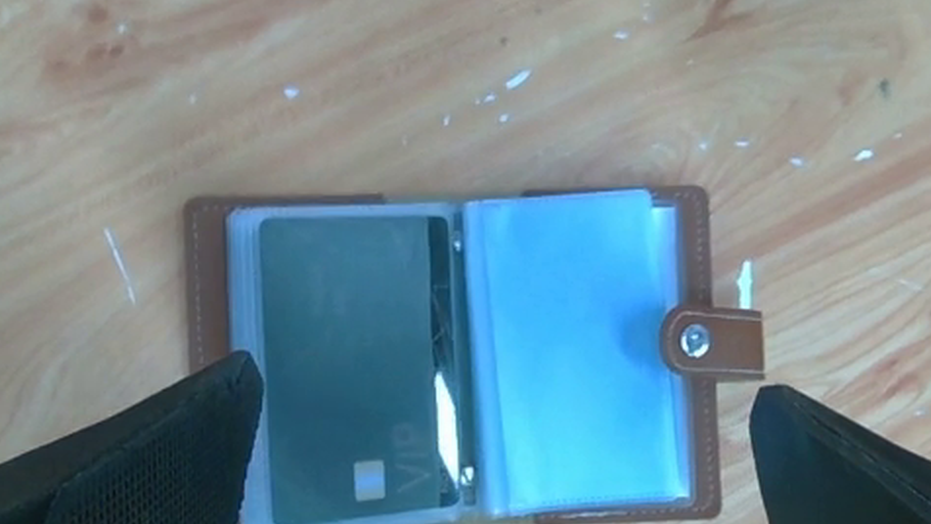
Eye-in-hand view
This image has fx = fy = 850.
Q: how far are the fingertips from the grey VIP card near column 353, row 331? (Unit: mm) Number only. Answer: 100
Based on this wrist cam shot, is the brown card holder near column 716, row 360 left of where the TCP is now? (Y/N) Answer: N
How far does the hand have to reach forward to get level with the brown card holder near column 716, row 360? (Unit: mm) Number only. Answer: 62
